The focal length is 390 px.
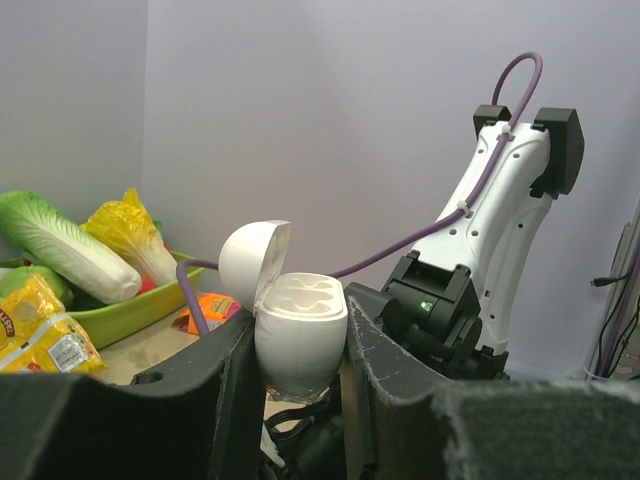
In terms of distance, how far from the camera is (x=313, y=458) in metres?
0.269

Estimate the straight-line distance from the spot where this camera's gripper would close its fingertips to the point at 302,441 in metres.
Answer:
0.177

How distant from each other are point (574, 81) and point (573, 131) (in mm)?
351

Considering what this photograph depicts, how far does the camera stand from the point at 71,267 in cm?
58.5

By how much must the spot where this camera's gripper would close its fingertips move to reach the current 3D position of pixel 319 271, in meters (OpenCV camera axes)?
(-0.007, 0.036, 0.690)

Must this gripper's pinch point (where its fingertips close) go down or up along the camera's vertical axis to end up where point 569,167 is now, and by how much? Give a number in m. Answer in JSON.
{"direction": "up", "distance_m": 0.103}

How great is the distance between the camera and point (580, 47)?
2.054ft

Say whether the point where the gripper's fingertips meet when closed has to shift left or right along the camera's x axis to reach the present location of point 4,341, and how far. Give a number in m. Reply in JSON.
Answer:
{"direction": "left", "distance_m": 0.408}

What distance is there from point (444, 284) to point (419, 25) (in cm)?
56.2

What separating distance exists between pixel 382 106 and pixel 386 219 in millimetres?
216

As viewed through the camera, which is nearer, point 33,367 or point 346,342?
point 346,342

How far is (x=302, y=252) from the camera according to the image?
84.3 centimetres

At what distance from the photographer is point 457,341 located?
11.95 inches

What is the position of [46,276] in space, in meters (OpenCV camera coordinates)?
(-0.425, 0.051, 0.585)

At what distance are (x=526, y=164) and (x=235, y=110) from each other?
2.095 ft

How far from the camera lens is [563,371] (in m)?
0.729

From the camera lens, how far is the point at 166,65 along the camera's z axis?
863 mm

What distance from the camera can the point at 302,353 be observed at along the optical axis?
0.356 feet

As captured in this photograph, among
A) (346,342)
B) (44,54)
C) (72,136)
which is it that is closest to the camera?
(346,342)

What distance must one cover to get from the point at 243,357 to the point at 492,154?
0.347 metres

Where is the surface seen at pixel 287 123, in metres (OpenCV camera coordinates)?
(-0.080, -0.246, 0.803)

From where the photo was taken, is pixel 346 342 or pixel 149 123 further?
pixel 149 123

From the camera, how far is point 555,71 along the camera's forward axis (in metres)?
0.644

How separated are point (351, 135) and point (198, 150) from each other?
35.5 cm

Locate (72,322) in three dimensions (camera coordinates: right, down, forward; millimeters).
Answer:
(-342, 107, 520)

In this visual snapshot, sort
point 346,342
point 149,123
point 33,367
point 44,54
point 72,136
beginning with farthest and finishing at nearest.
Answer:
point 149,123, point 72,136, point 44,54, point 33,367, point 346,342

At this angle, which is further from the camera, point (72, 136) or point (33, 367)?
point (72, 136)
